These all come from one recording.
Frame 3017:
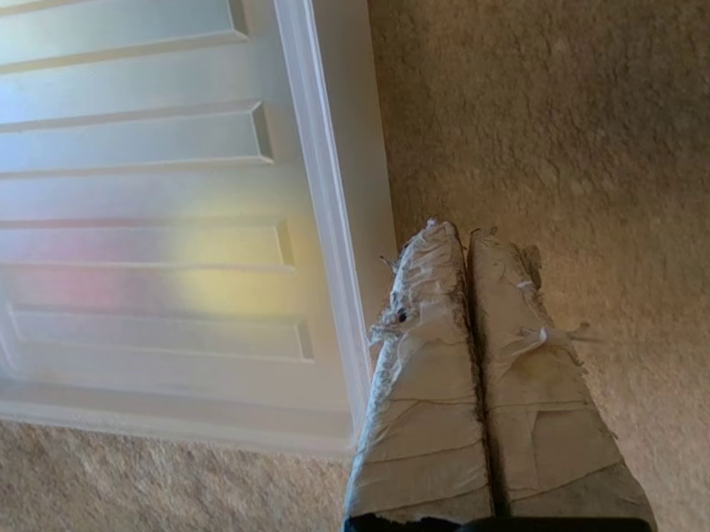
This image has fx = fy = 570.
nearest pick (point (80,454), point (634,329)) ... point (634,329)
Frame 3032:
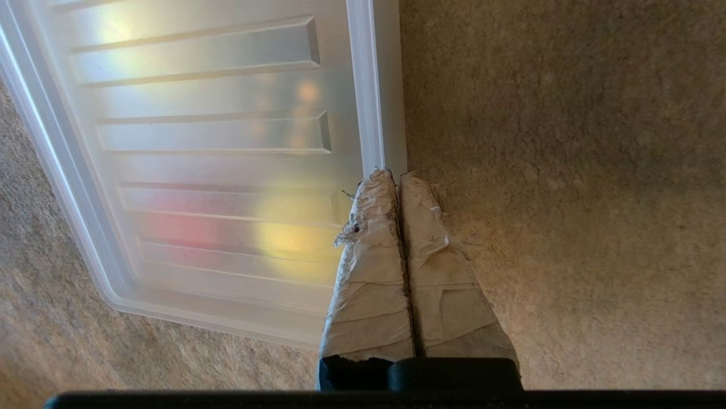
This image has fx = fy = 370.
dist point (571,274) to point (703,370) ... 8.5 centimeters
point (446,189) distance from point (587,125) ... 7.4 centimeters
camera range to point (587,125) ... 17.0 centimeters
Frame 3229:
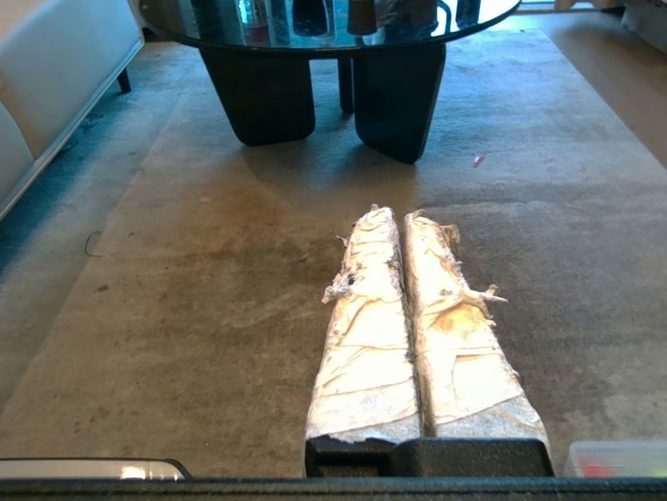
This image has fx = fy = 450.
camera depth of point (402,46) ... 82.2 centimeters
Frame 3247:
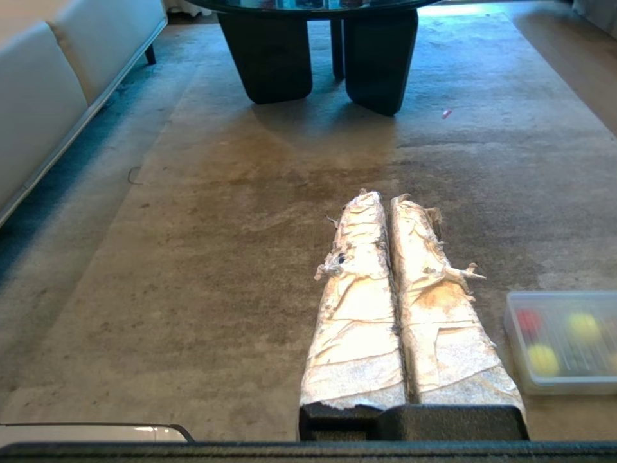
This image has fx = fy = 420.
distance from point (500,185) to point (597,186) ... 26.6 centimeters
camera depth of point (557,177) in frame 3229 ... 119.0 centimeters
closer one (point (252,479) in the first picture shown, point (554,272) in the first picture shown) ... point (554,272) in the first picture shown
